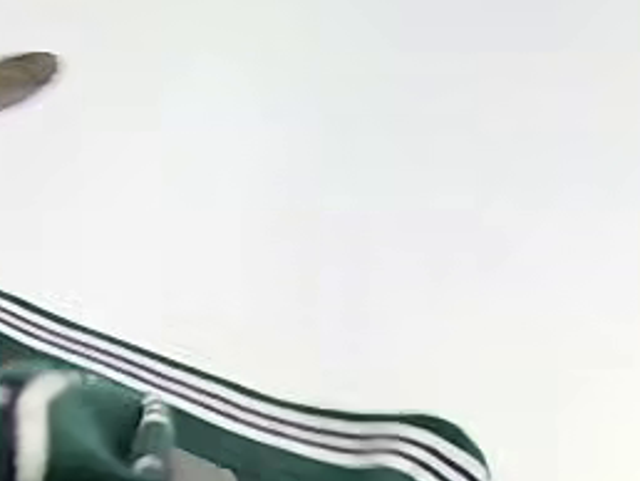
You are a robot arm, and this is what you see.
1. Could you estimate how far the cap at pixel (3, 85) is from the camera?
32.8 centimetres.
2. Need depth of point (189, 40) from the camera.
33.7 centimetres.
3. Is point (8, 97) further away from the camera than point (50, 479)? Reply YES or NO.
YES.
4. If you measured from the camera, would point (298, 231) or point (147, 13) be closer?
Point (298, 231).
